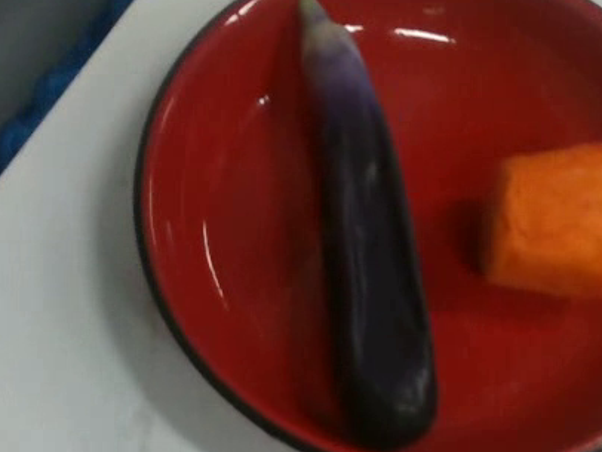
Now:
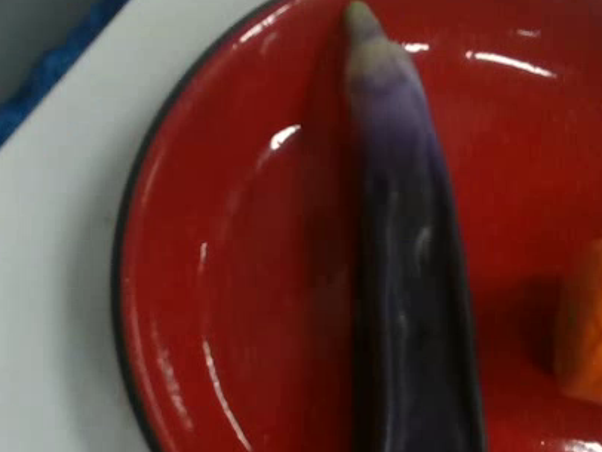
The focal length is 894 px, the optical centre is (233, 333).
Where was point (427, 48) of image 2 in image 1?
[362, 28]
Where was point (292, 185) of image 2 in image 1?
[267, 143]
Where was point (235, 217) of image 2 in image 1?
[223, 170]
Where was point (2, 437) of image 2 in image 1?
[55, 352]
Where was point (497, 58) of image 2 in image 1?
[414, 32]
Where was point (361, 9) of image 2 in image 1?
[310, 0]
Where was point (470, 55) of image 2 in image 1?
[399, 33]
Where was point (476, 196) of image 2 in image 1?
[412, 141]
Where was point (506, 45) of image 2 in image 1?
[419, 21]
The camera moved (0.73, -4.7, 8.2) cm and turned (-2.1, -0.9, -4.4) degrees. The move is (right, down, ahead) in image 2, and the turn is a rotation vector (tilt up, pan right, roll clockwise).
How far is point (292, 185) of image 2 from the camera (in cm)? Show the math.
Same point in image 1: (267, 143)
Lens distortion: small
With the camera's turn undone = (267, 143) rotated by (2.1, 0.9, 4.4) degrees = (297, 112)
Shift in y = 112 − 185 = -73 px
Pixels from centre = 112 − 333 = -221 px
Depth = (focal length × move down − pixels from centre × move ahead) / shift = (894 × (-4.7) − (-221) × 8.2) / (-73) = (-4201.8 − (-1812.2)) / (-73) = -2389.6 / (-73) = 32.7 cm
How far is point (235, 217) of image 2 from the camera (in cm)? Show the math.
Same point in image 1: (223, 170)
Lens distortion: small
With the camera's turn undone = (223, 170) rotated by (2.1, 0.9, 4.4) degrees = (251, 136)
Shift in y = 136 − 217 = -81 px
Pixels from centre = 136 − 333 = -197 px
Depth = (focal length × move down − pixels from centre × move ahead) / shift = (894 × (-4.7) − (-197) × 8.2) / (-81) = (-4201.8 − (-1615.4)) / (-81) = -2586.4 / (-81) = 31.9 cm
